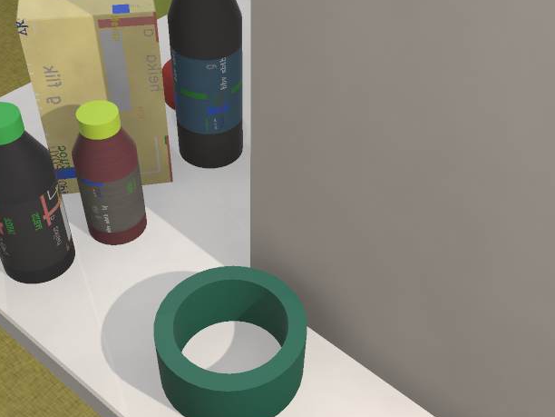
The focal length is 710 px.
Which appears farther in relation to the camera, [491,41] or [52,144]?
[52,144]

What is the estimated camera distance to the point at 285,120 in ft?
1.373

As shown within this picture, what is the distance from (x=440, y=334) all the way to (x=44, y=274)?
0.302 metres

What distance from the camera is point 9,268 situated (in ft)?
1.782

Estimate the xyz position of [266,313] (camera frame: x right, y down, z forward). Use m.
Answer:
(-0.008, 0.076, 0.510)

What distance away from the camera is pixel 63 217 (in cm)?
53.5

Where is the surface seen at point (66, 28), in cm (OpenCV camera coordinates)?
(-15.1, -12.9, 51.5)

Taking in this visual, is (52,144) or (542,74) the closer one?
(542,74)

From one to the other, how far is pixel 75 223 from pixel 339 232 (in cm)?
26.0

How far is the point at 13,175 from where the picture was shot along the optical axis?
48.1 centimetres

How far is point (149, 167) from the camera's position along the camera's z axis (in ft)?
2.031

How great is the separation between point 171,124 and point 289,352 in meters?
0.320

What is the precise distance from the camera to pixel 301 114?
0.405 m

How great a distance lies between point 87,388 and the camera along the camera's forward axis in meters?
0.488

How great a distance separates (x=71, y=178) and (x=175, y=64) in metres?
0.132

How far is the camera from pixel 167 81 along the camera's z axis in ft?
2.213
